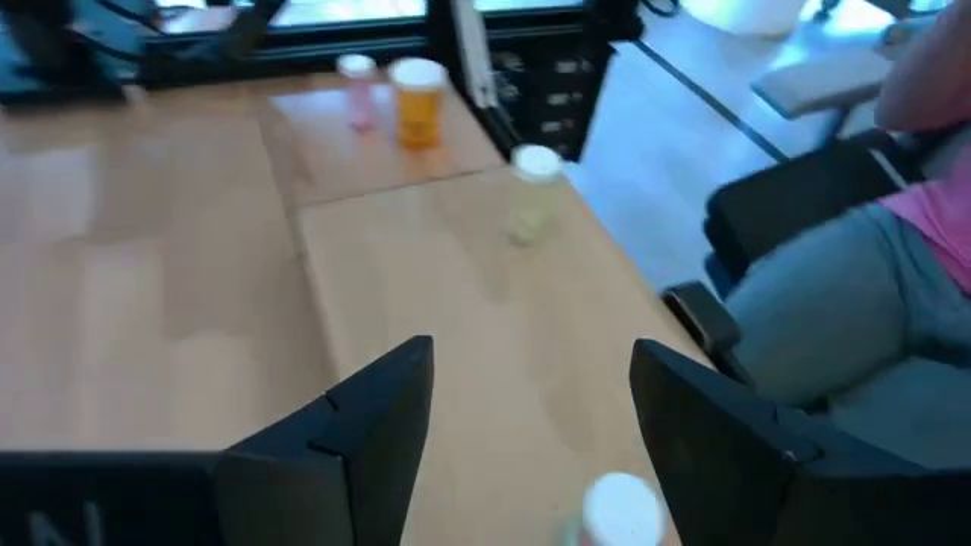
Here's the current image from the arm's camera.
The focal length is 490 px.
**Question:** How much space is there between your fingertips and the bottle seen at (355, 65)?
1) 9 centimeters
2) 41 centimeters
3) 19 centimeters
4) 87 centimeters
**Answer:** 2)

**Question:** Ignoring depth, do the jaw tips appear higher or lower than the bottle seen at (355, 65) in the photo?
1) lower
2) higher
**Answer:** 1)

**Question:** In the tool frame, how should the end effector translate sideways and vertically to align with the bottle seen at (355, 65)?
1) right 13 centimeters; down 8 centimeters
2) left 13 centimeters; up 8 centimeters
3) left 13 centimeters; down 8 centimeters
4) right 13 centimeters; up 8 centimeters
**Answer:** 2)

